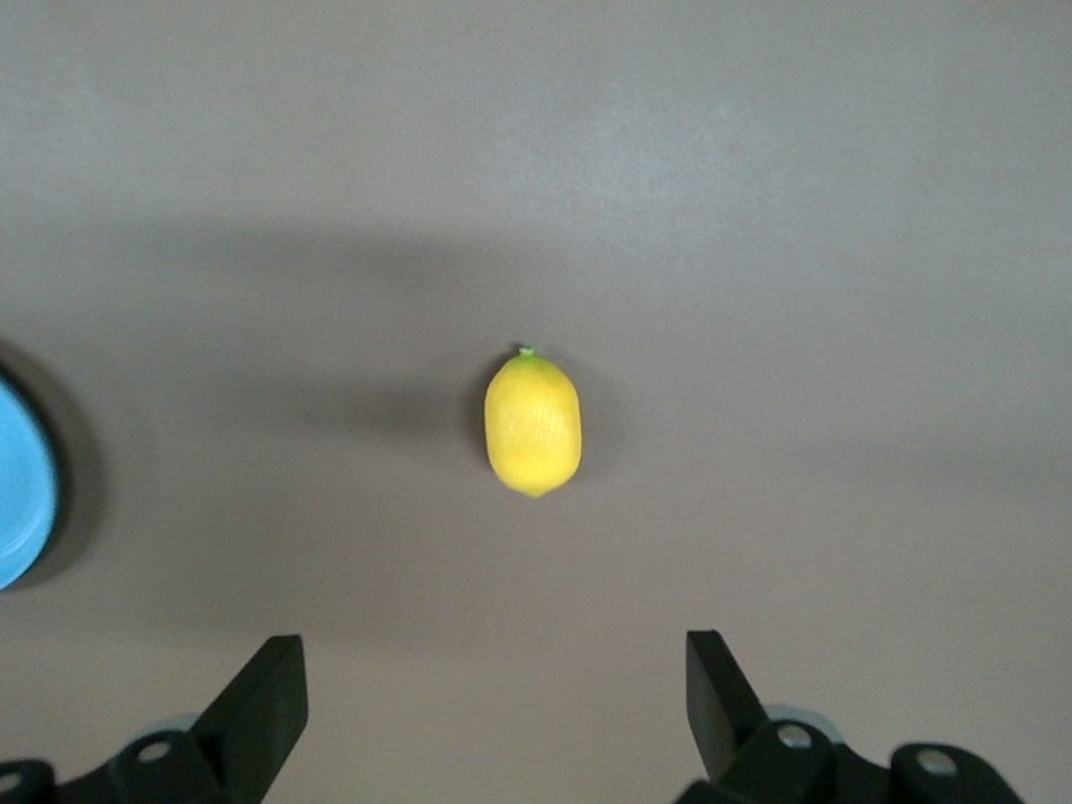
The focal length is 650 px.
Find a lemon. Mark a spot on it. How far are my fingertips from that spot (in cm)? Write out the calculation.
Where the fingertips would meet: at (496, 640), depth ≈ 16.4 cm
Lemon: at (530, 402), depth ≈ 37.8 cm
Forward = object depth − fingertip depth = 37.8 − 16.4 = 21.4 cm
Right of the fingertips ≈ 0.5 cm
Down from the fingertips ≈ -6.1 cm
Distance = √(forward² + right² + down²) = √(21.4² + 0.5² + (-6.1)²) = 22.3 cm
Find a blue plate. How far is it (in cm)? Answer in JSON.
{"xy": [27, 461], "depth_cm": 43.2}
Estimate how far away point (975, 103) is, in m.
0.386
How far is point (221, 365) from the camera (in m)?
0.425
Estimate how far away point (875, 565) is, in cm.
47.2
